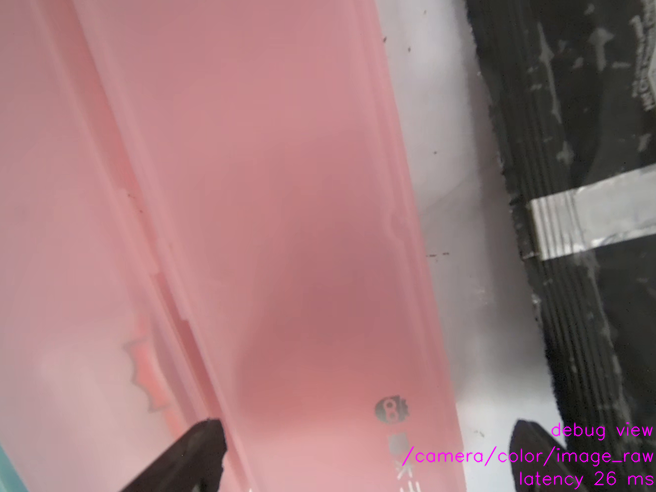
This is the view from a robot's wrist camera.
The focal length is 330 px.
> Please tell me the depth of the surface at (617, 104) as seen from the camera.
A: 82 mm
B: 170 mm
A
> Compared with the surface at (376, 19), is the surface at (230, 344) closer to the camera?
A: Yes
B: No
B
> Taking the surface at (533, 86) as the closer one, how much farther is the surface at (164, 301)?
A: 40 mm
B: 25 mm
A
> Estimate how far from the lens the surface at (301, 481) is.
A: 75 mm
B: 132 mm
B
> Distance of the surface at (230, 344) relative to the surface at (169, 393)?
33 mm.
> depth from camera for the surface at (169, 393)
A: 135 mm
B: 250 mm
A
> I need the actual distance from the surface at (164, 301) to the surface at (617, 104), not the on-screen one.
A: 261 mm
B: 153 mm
B
